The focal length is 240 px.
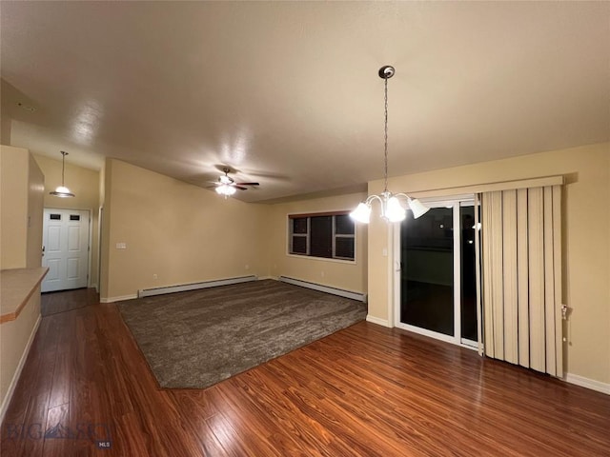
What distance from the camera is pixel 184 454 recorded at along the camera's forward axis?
160 cm

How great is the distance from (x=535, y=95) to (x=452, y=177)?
4.77ft

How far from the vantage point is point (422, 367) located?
274 centimetres

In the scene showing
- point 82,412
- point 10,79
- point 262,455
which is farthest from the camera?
point 10,79

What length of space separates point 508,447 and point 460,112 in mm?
2697

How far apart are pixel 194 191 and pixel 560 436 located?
7135 mm

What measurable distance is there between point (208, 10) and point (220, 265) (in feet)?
20.1

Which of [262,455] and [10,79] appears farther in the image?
[10,79]

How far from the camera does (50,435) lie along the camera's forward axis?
1.73 m

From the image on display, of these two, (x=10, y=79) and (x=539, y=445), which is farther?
(x=10, y=79)

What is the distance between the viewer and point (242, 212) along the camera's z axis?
24.2 feet

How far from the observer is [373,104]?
7.40ft

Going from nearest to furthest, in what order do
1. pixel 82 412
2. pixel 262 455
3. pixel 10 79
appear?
pixel 262 455
pixel 82 412
pixel 10 79

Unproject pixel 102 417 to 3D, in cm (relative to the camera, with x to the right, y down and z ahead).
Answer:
(-163, 152, 190)

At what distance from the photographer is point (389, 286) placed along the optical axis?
3.94 m

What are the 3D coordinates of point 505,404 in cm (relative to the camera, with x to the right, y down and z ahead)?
(182, 159, 215)

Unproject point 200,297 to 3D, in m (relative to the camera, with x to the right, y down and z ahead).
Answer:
(-2.42, 1.60, 5.50)

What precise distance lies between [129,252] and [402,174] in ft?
19.1

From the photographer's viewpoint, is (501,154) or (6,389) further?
(501,154)

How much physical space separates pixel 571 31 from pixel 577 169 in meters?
1.75

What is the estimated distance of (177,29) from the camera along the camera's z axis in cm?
172

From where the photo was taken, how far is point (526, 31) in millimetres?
1436

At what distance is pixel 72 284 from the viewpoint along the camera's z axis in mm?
6156
